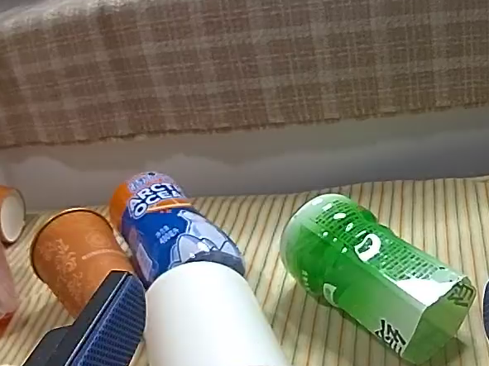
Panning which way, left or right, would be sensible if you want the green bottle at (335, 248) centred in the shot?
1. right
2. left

1.

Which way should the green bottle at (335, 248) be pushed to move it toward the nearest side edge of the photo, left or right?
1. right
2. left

1.

